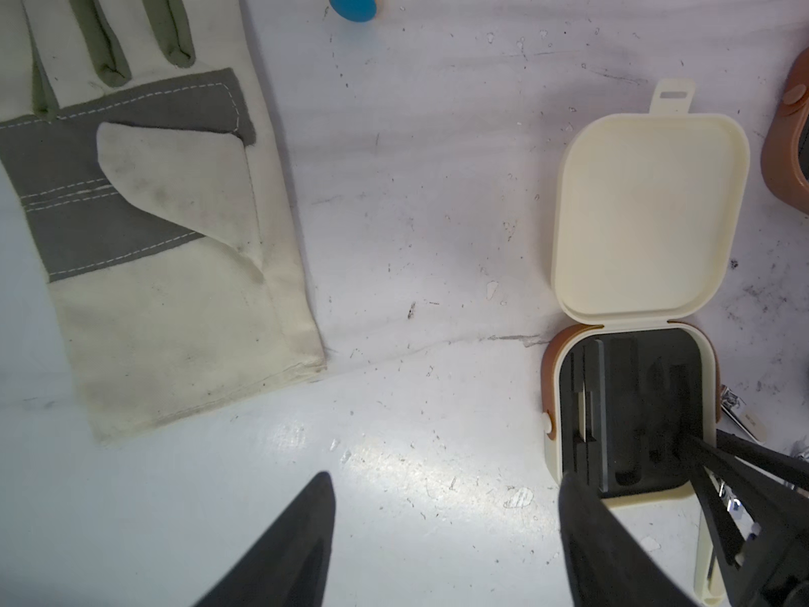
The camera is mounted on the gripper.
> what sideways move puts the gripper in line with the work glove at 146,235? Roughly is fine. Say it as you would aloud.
seven inches to the left
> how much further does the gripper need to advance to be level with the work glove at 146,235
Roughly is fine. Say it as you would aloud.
five inches
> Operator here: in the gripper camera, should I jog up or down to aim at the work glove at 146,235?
up
